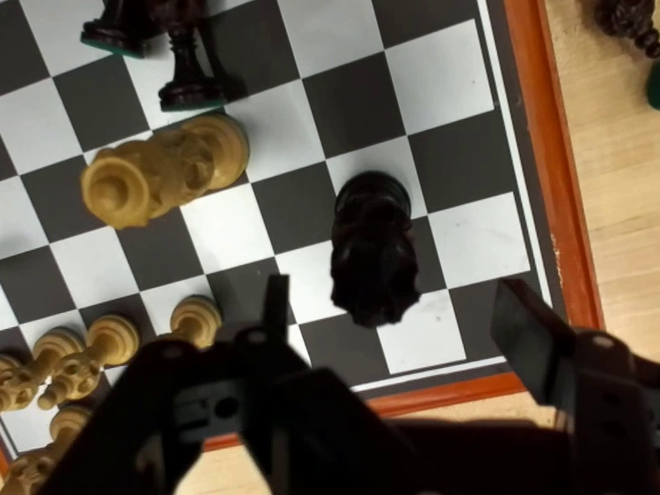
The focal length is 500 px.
distance from camera to the board located at (299, 210):
25.3 cm
the surface at (612, 296) z-depth:
27.1 cm
measured depth of the surface at (282, 222):
25.6 cm
the surface at (155, 297) depth value:
27.3 cm
nearer the camera, the surface at (391, 29) or the surface at (148, 176):
the surface at (148, 176)
